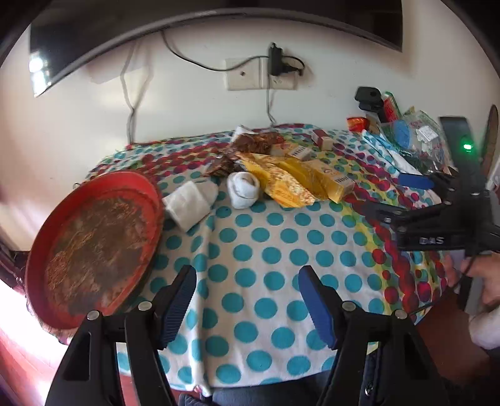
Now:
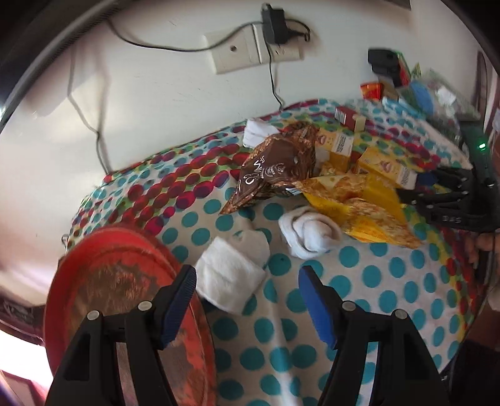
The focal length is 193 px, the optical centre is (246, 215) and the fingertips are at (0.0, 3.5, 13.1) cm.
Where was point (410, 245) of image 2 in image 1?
[308, 201]
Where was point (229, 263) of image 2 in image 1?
[188, 190]
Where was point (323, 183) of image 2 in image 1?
[254, 156]
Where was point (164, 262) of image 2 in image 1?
[152, 200]
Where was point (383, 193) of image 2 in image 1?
[296, 169]
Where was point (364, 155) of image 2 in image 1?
[312, 160]
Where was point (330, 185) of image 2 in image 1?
[258, 158]
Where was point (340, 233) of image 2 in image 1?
[257, 184]
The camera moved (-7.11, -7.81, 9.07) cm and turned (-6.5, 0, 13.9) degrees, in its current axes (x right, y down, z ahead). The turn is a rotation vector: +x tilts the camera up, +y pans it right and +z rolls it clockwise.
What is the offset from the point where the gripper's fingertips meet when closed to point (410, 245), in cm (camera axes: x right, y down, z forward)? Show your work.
In image 1: (308, 201)
Lens distortion: too large to triangulate
Estimated depth ≈ 11.2 cm
Right of the camera ≈ 13.2 cm
Down from the camera ≈ 2.4 cm
Offset = (right, down, depth) - fingertips = (13.2, 2.4, 11.2) - (0.0, 3.5, 13.1) = (13.2, -1.1, -1.9) cm
Would closing now pinch that exact spot? no
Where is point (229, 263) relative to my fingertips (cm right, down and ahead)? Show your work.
In image 1: (188, 190)
Lens distortion: small
Corrected for the turn = (188, 190) rotated by (6.5, 0, -13.9) degrees = (180, 183)
Shift in y = 183 - 263 = -80 px
Pixels from centre = 183 - 215 = -32 px
Depth = (focal length · move down - pixels from centre · move ahead) / shift = (193 · (-7.81) - (-32) · 9.07) / (-80) = (-1507.33 - (-290.24)) / (-80) = -1217.09 / (-80) = 15.2 cm
Right of the camera = (x - centre x) · depth / focal length = (229 - 246) · 15.2 / 193 = -1.3 cm
Down from the camera = (y - centre y) · depth / focal length = (263 - 215) · 15.2 / 193 = 3.8 cm
Offset = (right, down, depth) - fingertips = (-1.3, 3.8, 15.2) - (0.0, 3.5, 13.1) = (-1.3, 0.3, 2.1) cm
Would closing now pinch that exact spot? no
